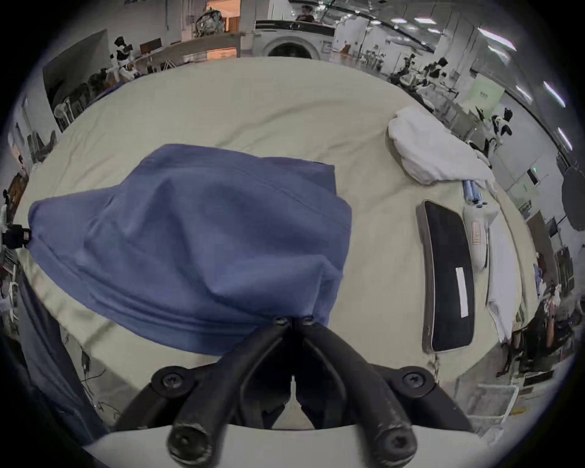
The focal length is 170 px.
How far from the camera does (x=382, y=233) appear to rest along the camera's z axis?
0.488ft

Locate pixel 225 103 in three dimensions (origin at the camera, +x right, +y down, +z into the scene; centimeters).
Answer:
(-11.5, -22.4, 22.8)

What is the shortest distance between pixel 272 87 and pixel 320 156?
240 millimetres

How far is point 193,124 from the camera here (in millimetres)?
197

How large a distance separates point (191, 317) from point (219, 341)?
0.03 m

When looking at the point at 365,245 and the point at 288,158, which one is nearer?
the point at 365,245

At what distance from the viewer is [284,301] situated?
0.345 feet

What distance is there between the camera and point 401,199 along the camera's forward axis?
0.554ft

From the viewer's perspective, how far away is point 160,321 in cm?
9.7

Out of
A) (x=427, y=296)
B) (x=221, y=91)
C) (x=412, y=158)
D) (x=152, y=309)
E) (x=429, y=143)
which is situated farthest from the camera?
(x=221, y=91)

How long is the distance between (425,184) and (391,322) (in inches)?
7.31

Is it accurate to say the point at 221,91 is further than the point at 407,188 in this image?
Yes

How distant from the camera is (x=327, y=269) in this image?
0.12m

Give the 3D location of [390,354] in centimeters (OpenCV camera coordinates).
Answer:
(8.2, 10.1, 10.6)

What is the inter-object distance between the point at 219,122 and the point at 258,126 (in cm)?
6.2

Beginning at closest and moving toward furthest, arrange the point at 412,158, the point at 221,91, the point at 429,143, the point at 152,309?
the point at 152,309, the point at 412,158, the point at 429,143, the point at 221,91

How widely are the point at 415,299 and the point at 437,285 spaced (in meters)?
0.03

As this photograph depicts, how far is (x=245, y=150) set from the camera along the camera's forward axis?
17.6 cm

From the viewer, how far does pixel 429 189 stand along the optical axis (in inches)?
7.22

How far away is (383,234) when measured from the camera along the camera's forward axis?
0.15 meters

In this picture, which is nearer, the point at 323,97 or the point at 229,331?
the point at 229,331

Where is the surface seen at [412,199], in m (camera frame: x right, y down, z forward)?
(0.141, -0.041, 0.171)

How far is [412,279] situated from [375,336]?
6.4 cm
